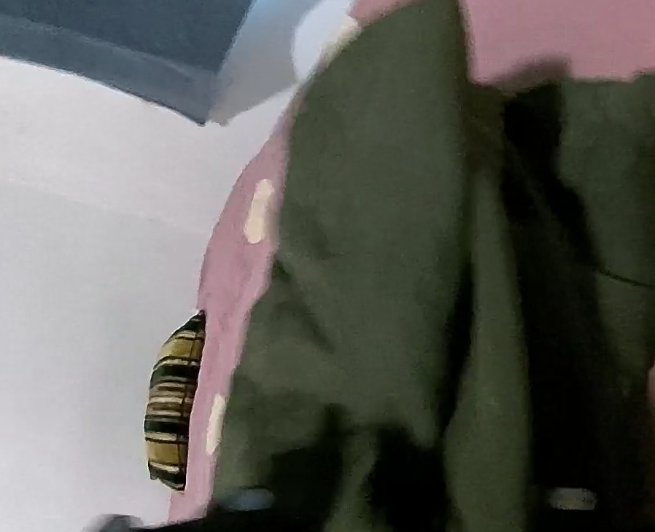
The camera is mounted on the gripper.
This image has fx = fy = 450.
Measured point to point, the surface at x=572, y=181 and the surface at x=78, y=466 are 54.5 inches apart.
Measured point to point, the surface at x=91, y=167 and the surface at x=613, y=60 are 53.0 inches apart.
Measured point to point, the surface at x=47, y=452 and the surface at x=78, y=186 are 31.4 inches apart.
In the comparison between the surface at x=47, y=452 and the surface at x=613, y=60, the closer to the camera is the surface at x=613, y=60.
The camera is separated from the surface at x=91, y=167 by 46.9 inches.
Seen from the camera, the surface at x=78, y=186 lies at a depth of 50.5 inches.
